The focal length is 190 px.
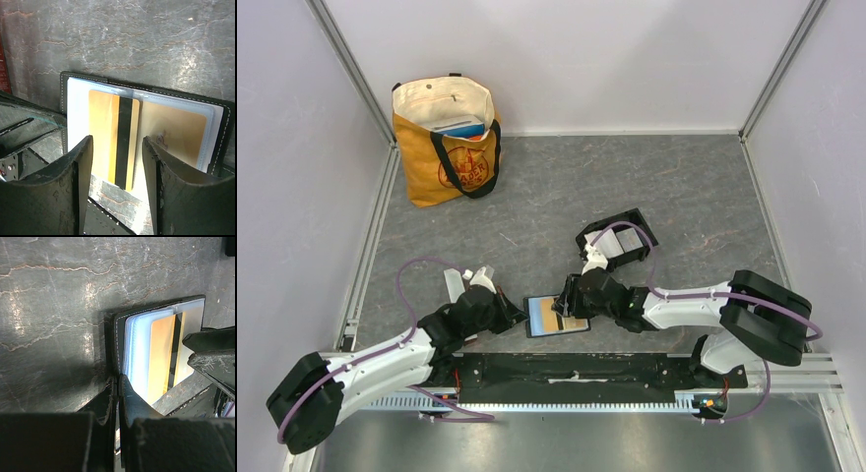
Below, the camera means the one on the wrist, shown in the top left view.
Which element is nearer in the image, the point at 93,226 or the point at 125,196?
the point at 125,196

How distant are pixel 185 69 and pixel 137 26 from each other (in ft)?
0.166

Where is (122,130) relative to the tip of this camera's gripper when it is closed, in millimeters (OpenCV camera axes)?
(4, -7, 15)

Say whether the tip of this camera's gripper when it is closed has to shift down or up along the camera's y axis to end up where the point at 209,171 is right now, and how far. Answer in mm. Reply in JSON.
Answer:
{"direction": "down", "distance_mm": 19}

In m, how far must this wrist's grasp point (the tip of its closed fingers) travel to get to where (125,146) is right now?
0.019

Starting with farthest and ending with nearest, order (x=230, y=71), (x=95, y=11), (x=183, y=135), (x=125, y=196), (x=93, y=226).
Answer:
(x=93, y=226)
(x=125, y=196)
(x=95, y=11)
(x=183, y=135)
(x=230, y=71)

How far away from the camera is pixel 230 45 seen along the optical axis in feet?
0.371

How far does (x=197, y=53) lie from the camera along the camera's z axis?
0.125m

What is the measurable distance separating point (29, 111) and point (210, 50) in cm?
16.6

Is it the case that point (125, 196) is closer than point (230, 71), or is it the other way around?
point (230, 71)

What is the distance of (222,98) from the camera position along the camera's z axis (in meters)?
0.121

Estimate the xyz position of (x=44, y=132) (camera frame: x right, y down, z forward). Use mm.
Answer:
(-76, 15, 202)

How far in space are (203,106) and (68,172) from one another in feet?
0.311

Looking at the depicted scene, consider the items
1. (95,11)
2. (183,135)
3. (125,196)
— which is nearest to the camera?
(183,135)

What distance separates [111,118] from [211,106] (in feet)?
0.263

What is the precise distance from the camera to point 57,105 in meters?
0.228

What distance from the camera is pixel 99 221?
0.224 m

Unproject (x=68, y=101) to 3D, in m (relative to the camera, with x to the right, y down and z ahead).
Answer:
(-0.050, -0.016, 0.195)

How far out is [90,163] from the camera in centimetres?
13.1

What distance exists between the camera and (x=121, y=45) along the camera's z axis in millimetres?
159

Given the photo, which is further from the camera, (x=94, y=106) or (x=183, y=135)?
(x=94, y=106)

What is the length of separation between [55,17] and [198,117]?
0.565 ft

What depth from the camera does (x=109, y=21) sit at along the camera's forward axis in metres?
0.160

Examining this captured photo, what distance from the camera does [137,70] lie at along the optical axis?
0.154 m

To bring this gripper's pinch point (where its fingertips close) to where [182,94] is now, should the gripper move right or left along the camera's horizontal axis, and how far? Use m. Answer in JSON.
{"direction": "right", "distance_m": 0.046}

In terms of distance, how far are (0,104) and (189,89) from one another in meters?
0.167

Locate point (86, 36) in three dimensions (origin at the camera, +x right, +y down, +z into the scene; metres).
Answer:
(-0.029, -0.075, 0.179)
